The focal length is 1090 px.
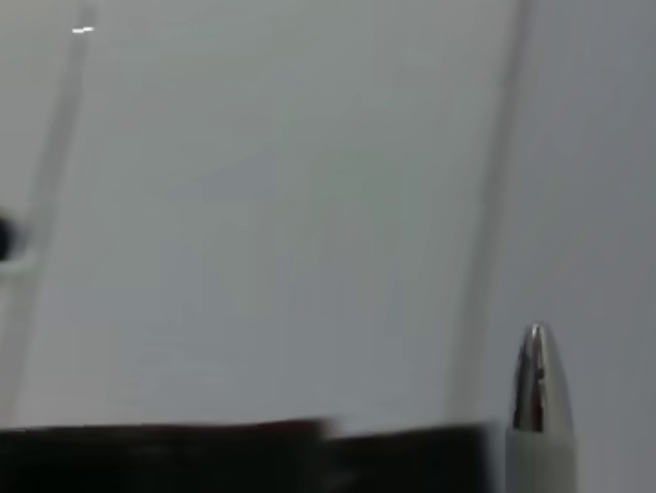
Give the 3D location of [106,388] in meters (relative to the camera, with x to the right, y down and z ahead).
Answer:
(-0.163, 0.105, 0.810)

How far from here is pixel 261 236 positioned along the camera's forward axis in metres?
0.848

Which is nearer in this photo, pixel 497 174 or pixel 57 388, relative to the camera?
pixel 57 388

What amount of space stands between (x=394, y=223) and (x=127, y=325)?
22.7 cm

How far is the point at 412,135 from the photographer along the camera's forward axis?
88.7cm

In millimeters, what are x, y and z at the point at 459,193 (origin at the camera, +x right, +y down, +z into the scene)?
(107, -44, 902)

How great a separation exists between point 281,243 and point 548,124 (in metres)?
0.230

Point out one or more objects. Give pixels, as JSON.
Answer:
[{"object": "pen", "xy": [542, 464]}]

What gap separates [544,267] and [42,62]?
407 mm

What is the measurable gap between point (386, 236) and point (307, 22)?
18.2 centimetres

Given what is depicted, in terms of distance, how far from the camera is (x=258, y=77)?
84.3 centimetres

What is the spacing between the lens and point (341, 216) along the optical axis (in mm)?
869

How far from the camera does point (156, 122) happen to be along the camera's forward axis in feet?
2.685

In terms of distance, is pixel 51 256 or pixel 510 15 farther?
pixel 510 15

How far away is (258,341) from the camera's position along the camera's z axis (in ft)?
2.784

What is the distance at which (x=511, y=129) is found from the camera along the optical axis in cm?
90.9

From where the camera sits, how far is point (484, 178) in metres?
0.909
